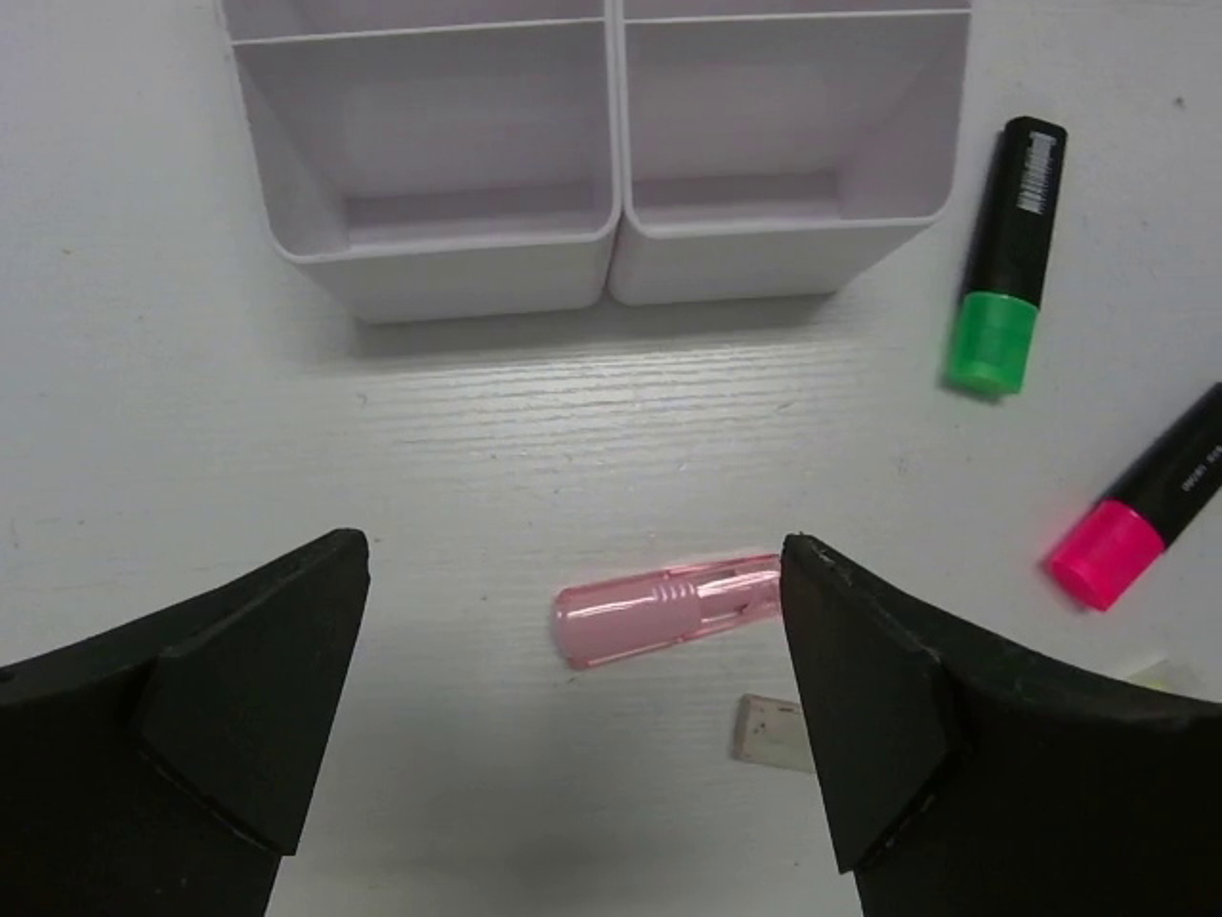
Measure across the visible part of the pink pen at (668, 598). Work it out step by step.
Physical size ≈ 2.6 cm
Edge pixels: (663, 571), (677, 643)
Size in pixels = √((677 - 663)² + (643 - 571)²) = 73 px
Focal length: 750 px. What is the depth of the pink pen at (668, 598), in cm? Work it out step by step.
Depth = focal length · physical size / size in pixels = 750 · 2.6 / 73 = 26.7 cm
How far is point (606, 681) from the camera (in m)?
0.26
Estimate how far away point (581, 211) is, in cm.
27.1
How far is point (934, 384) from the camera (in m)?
0.28
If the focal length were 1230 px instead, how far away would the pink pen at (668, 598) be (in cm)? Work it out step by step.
Depth = focal length · physical size / size in pixels = 1230 · 2.6 / 73 = 43.8 cm
